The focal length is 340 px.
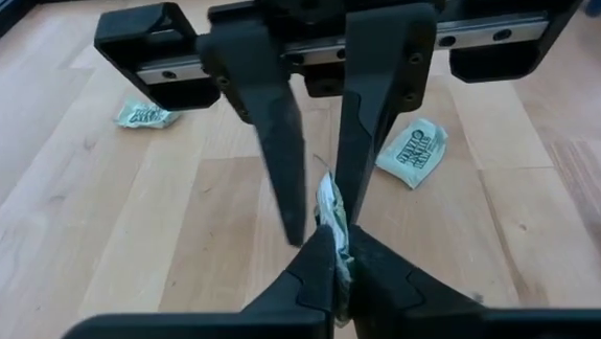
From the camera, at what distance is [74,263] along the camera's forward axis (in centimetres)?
20.4

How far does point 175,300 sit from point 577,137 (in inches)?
10.66

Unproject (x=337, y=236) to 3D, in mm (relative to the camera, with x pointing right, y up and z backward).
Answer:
(11, -19, -97)

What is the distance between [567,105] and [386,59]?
0.206m

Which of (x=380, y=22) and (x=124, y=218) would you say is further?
(x=124, y=218)

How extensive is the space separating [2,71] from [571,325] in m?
0.491

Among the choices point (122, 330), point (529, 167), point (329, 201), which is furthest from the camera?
point (529, 167)

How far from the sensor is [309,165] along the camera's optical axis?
0.233m

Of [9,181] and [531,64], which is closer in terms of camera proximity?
[531,64]

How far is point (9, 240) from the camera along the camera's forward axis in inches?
8.68

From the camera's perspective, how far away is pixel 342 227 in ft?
0.333

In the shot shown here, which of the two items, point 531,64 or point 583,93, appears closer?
point 531,64

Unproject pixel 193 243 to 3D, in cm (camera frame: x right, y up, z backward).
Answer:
(-6.4, -4.4, -20.2)

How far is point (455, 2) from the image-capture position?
5.08 inches

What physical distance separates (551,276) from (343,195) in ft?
0.436

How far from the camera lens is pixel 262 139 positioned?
11.9cm

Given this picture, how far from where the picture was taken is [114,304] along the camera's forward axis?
18.4cm

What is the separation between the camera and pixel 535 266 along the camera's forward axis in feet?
0.560

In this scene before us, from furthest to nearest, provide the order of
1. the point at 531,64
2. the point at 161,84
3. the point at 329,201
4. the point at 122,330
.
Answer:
the point at 161,84 → the point at 531,64 → the point at 329,201 → the point at 122,330

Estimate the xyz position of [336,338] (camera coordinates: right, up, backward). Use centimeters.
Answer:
(1.7, -8.1, -16.0)

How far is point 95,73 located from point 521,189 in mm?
379

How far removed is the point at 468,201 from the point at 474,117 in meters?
0.075

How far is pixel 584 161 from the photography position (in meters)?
0.208
